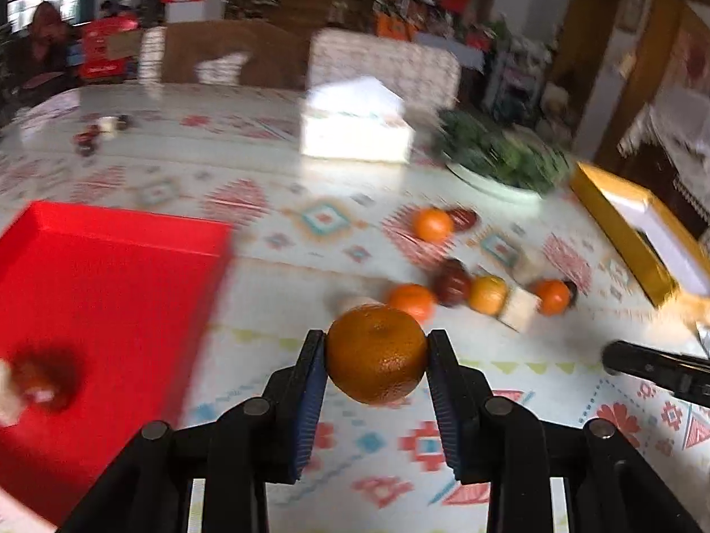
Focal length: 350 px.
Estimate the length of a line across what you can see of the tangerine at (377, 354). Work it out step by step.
Actual size ≈ 3.4 cm
Edges: (374, 303), (380, 405)
Apparent size = sqrt((380 - 374)^2 + (405 - 303)^2) = 102 px
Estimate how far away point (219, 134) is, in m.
0.445
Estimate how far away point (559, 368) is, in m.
0.243
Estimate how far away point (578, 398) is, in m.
0.222
